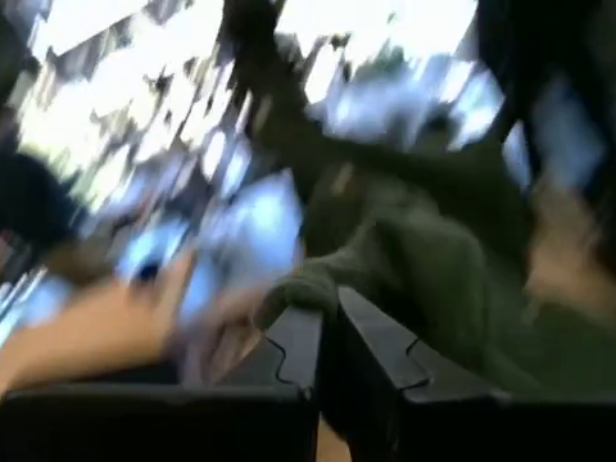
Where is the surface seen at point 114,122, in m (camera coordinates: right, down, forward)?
(-1.376, -0.772, 2.856)

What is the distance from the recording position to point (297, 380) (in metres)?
0.060

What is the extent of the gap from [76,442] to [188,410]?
0.011m

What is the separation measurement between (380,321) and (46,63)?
11.572ft

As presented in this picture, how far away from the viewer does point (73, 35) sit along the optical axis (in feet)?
9.167

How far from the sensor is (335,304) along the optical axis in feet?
0.311

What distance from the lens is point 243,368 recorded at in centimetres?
6.4

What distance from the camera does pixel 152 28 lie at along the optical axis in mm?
2799

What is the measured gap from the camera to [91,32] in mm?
2804

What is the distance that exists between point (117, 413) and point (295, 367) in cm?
3.4

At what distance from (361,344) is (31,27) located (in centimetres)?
361.7

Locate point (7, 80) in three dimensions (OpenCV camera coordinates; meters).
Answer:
(-2.185, -1.097, 2.841)

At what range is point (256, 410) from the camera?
3.4 cm

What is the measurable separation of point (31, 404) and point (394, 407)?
4.6cm

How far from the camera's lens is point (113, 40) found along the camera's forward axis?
9.199ft

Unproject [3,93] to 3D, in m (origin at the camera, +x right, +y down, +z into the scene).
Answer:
(-2.229, -1.011, 2.858)

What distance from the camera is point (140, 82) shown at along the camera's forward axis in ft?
9.369
